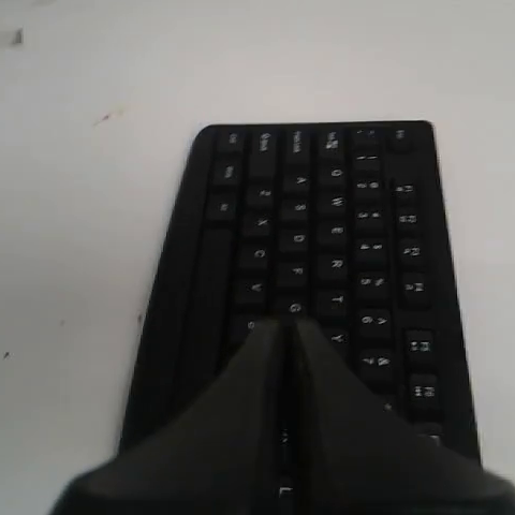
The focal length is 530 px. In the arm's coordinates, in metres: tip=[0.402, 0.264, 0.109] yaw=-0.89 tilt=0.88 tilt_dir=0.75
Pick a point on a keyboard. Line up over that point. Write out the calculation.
Keyboard: at (314, 220)
Going straight down, the gripper lands at: (298, 459)
Offset right in the picture ≈ 0.009 m
Offset up in the picture ≈ 0.113 m
Picture right, in the arm's axes = (cos(yaw), sin(yaw)) = (cos(-0.89), sin(-0.89)) = (0.629, -0.777)
Picture up, in the arm's axes = (-sin(yaw), cos(yaw)) = (0.777, 0.629)
Move = offset right × picture right + offset up × picture up = 0.009 × (0.629, -0.777) + 0.113 × (0.777, 0.629) = (0.093, 0.064) m
Target = tip + move = (0.402, 0.264) + (0.093, 0.064) = (0.495, 0.328) m
Distance to move = √(0.093² + 0.064²) = 0.113 m
Lined up before moving (within 0.02 m)? 0.113 ≥ 0.02, so no
